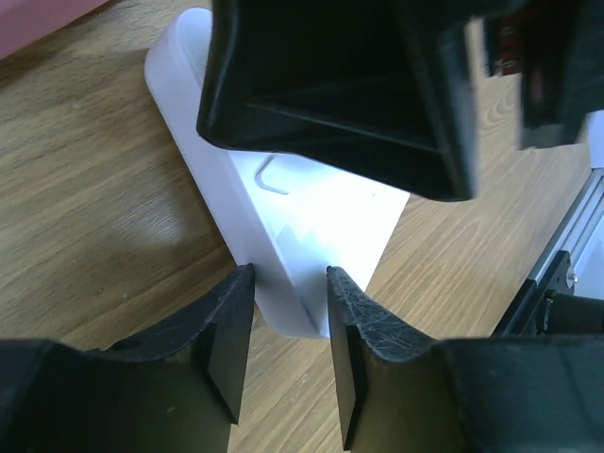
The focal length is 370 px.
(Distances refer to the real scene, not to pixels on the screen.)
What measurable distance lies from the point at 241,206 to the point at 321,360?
11.8 cm

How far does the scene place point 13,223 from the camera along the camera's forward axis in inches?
4.82

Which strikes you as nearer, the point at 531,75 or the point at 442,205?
the point at 531,75

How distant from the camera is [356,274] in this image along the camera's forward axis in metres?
0.168

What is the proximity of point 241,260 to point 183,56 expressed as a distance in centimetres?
8.0

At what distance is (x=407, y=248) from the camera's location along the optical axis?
0.263 m

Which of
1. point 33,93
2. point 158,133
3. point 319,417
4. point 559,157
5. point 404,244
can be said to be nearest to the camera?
point 33,93

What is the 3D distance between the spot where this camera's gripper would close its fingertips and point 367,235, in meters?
0.046

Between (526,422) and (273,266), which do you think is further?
(273,266)

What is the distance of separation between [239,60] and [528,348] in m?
0.075

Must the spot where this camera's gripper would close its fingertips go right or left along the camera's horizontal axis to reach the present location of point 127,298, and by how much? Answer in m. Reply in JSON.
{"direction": "left", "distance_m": 0.065}

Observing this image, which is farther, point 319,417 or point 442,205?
point 442,205

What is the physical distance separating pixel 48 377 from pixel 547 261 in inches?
20.41

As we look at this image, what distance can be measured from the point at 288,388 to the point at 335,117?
6.41 inches

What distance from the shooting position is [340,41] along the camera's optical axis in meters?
0.069

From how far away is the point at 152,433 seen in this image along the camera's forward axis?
5.6 centimetres

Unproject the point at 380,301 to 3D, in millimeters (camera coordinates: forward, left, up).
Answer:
(248, -51, -47)

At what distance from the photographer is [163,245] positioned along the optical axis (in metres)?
0.154

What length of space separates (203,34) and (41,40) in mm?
54

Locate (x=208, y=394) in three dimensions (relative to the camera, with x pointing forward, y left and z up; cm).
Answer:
(7.7, 2.0, -3.4)

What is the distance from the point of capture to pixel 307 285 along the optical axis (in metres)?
0.148

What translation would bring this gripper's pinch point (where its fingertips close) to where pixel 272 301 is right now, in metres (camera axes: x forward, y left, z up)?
(0.004, 0.008, -0.013)

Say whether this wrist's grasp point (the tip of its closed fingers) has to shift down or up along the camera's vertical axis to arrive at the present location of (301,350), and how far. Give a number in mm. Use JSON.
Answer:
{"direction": "down", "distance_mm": 50}

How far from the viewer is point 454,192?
84 mm

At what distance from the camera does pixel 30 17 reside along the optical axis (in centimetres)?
9.8

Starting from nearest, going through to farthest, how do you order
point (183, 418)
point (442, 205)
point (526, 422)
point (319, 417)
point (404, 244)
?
1. point (526, 422)
2. point (183, 418)
3. point (319, 417)
4. point (404, 244)
5. point (442, 205)

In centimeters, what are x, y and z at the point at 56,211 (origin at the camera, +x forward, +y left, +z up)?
(13.0, 8.8, 0.7)
